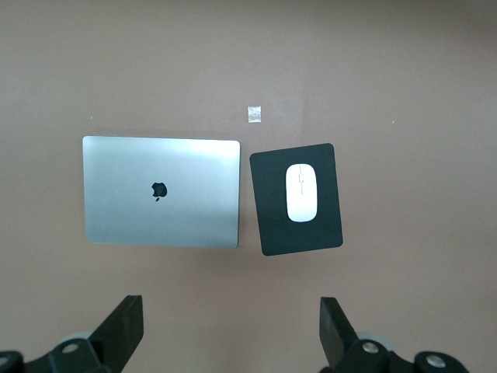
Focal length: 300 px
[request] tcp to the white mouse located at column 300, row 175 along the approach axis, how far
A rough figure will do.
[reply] approximately 0.43 m
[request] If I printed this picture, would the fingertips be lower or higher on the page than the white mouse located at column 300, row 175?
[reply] lower
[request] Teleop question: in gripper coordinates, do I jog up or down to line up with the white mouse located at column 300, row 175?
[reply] up
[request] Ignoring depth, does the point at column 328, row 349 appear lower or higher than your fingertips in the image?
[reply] lower
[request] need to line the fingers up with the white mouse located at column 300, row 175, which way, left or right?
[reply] right
